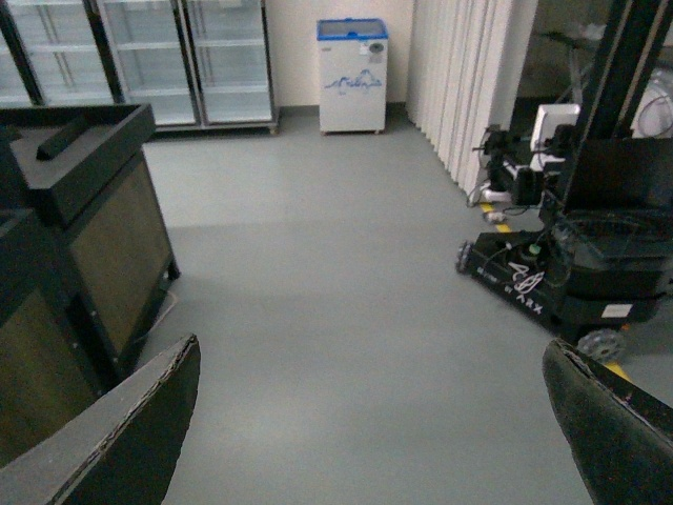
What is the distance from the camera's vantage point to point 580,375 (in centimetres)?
8.6

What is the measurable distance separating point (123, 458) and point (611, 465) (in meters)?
0.089

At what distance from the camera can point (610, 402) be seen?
0.257ft

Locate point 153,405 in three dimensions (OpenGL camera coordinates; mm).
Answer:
(-34, -28, -78)

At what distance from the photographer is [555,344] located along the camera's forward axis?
0.318 ft

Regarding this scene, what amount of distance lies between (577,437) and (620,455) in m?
0.011

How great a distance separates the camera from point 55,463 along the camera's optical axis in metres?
0.062

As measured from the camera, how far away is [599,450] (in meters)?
0.082

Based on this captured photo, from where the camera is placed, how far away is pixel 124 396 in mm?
76

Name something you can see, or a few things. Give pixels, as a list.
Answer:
- small freezer (352,74)

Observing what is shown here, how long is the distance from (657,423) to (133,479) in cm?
9.2

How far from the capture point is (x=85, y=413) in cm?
7.3

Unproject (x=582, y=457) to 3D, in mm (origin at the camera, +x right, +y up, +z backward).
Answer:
(51, -42, -87)

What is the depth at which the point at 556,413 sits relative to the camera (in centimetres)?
9.6

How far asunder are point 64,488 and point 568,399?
94 millimetres
